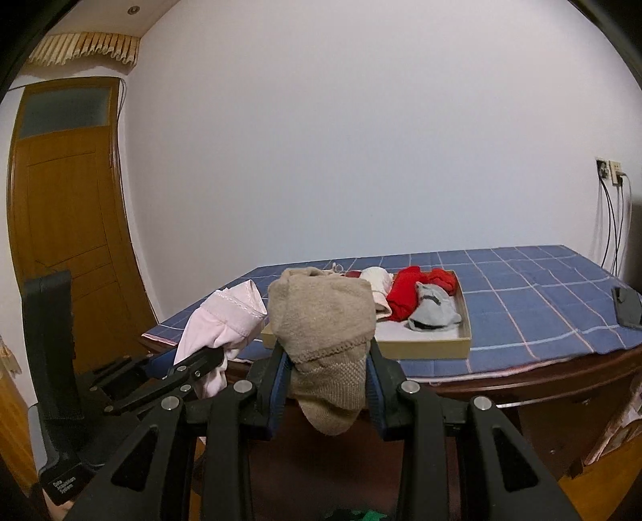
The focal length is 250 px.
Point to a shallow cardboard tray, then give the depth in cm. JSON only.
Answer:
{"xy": [425, 346], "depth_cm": 25.4}

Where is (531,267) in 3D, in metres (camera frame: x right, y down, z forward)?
(0.472, -0.017, 0.414)

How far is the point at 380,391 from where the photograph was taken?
75 millimetres

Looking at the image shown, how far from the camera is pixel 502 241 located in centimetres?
59.6

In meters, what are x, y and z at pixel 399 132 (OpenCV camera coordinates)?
(0.218, -0.408, 0.597)

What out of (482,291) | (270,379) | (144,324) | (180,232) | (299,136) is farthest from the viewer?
(144,324)

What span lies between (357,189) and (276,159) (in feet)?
0.97

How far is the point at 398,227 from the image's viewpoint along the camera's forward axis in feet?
2.32

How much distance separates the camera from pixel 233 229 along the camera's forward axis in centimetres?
92.5

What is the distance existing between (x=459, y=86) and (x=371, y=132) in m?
0.32

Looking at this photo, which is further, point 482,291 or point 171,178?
point 171,178

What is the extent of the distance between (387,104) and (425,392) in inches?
29.43

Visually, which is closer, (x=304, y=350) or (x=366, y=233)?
(x=304, y=350)

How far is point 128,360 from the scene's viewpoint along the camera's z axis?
0.14 metres

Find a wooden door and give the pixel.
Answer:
(64, 224)

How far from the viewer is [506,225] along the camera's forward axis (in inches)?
22.61

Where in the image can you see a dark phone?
[628, 306]

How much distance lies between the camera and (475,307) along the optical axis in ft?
1.11

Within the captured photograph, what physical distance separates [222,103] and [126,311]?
4.275ft

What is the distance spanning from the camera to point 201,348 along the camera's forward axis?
0.522 feet
